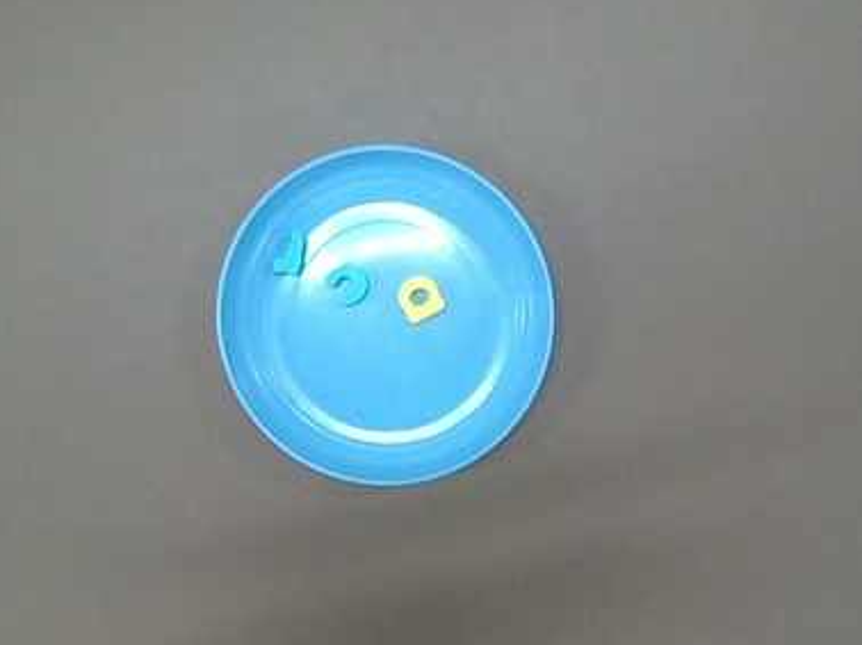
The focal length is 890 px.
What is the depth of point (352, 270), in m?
0.530
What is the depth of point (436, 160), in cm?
50.4
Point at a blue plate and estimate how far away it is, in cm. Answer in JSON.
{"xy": [386, 313], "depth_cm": 53.7}
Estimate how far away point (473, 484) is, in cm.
55.9
